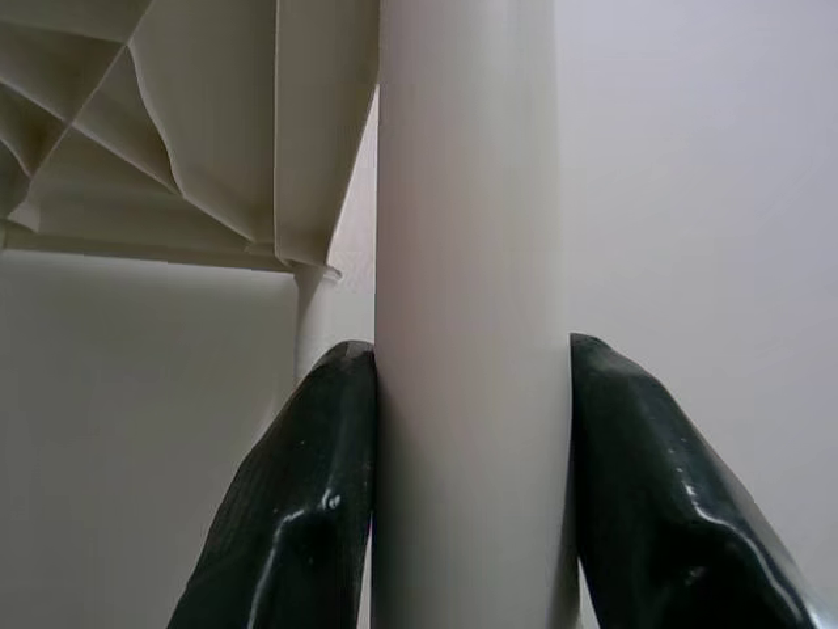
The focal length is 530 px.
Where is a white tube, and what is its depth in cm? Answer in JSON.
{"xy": [469, 553], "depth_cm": 6.9}
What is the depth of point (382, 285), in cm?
8.2
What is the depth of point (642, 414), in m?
0.07
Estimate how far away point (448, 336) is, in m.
0.07
